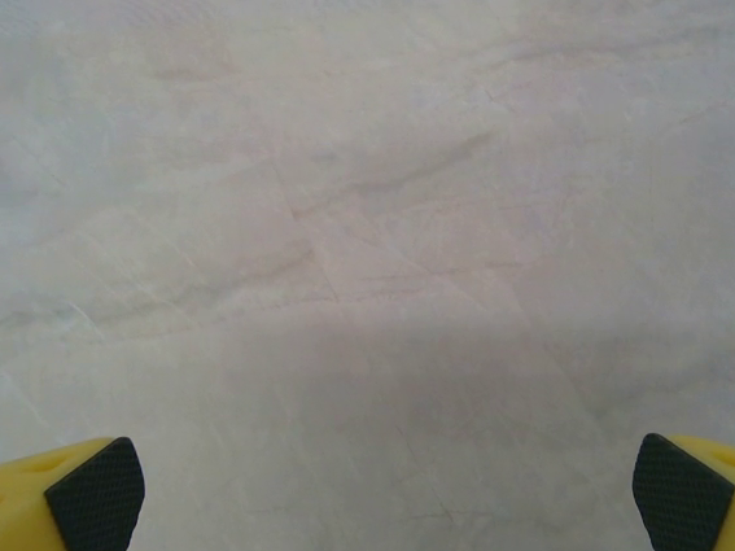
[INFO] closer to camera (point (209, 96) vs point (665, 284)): Point (665, 284).
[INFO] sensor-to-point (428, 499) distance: 150 mm.
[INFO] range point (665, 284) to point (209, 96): 232 mm.
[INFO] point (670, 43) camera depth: 238 mm.
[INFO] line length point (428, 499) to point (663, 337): 93 mm.
